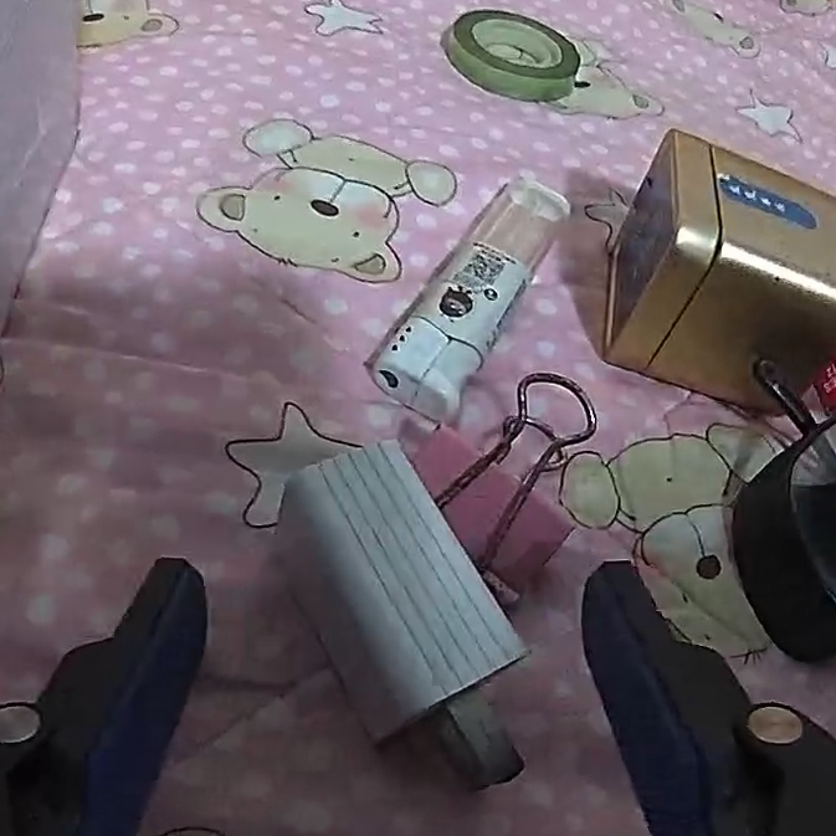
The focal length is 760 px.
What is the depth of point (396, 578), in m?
0.11
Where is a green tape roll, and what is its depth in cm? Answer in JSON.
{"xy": [513, 57], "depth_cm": 25.3}
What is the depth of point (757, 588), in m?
0.15
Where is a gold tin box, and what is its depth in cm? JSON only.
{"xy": [734, 258], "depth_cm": 15.0}
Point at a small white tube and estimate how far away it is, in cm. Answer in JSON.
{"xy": [444, 337], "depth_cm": 16.6}
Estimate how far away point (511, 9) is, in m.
0.28
